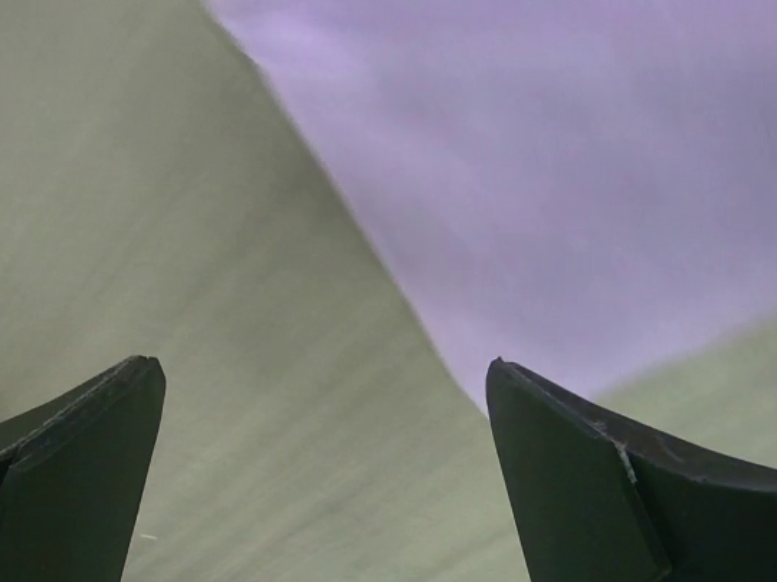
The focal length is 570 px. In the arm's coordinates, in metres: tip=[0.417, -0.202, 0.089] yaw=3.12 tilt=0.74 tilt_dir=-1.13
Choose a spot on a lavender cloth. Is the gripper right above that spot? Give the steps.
Lavender cloth: pixel (554, 134)
Going straight down, the gripper lands at: (393, 312)
Gap right in the image ≈ 0.052 m
Gap up in the image ≈ 0.063 m
Image right, in the arm's axes = (cos(yaw), sin(yaw)) = (cos(3.12), sin(3.12)) = (-1.000, 0.022)
Image up, in the arm's axes = (-sin(yaw), cos(yaw)) = (-0.022, -1.000)
Move = gap right × image right + gap up × image up = 0.052 × (-1.000, 0.022) + 0.063 × (-0.022, -1.000) = (-0.053, -0.062) m
Goal = tip + move = (0.417, -0.202) + (-0.053, -0.062) = (0.364, -0.264) m
Distance to move = √((-0.053)² + (-0.062)²) = 0.082 m
Lined up (within 0.02 m)? 0.082 ≥ 0.02, so no
